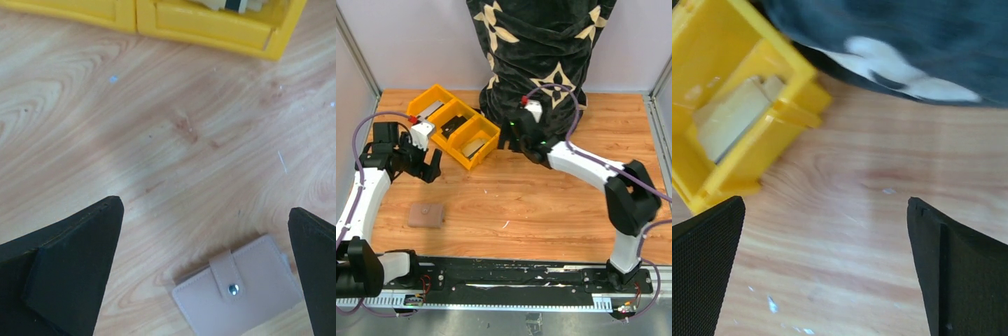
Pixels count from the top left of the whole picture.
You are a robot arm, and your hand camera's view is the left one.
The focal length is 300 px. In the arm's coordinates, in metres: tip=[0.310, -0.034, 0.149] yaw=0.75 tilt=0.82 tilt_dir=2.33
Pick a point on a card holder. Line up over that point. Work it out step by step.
Card holder: pixel (242, 290)
Spot straight below the gripper: (203, 183)
Offset right in the picture: about 0.037 m
Offset up in the picture: about -0.095 m
Picture right, in the arm's axes = (cos(yaw), sin(yaw)) = (cos(0.75), sin(0.75)) = (0.732, 0.682)
Picture up, in the arm's axes = (-sin(yaw), cos(yaw)) = (-0.682, 0.732)
Move = offset right * picture right + offset up * picture up = 0.037 * (0.732, 0.682) + (-0.095) * (-0.682, 0.732) = (0.092, -0.044) m
Target = tip + move = (0.310, -0.034) + (0.092, -0.044) = (0.402, -0.078) m
Length of the move = sqrt(0.092^2 + (-0.044)^2) = 0.102 m
Lined up before the move (within 0.02 m)? 0.102 >= 0.02, so no
